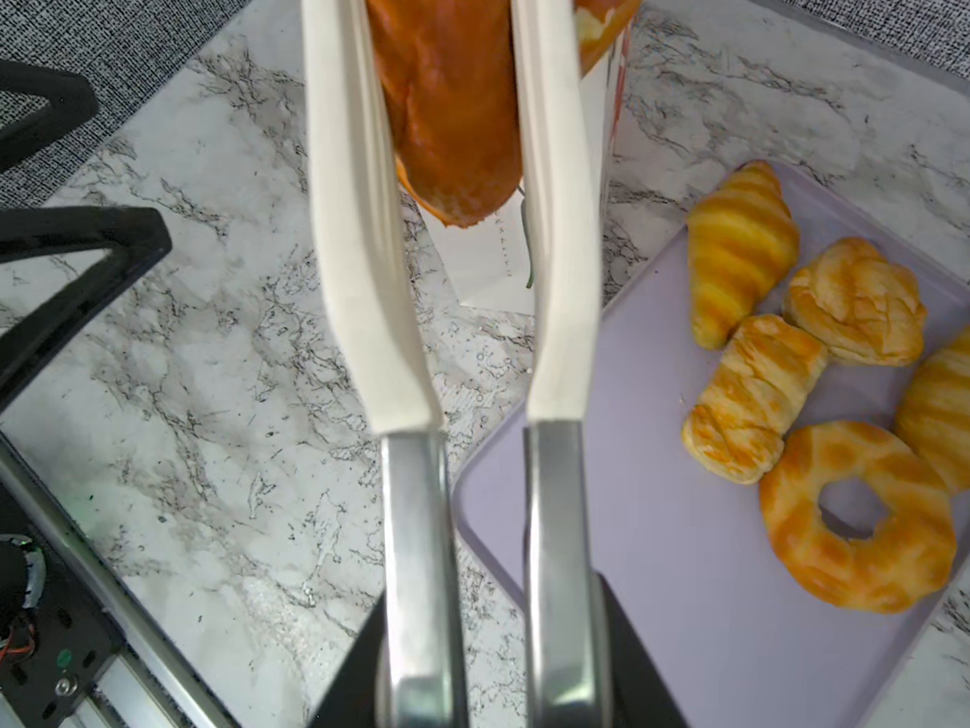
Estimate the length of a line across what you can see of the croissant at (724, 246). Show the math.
True span ≈ 7.8 cm
Opposite edges: (689, 215), (771, 288)
Span in the image = sqrt((771 - 689)^2 + (288 - 215)^2) = 110 px
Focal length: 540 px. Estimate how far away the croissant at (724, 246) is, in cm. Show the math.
Depth = focal length * true span / span in the image = 540 * 7.8 / 110 = 38.3 cm
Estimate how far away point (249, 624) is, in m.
0.379
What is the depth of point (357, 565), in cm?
38.5
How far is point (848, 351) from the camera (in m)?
0.366
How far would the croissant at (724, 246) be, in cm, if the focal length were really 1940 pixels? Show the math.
Depth = focal length * true span / span in the image = 1940 * 7.8 / 110 = 137.6 cm
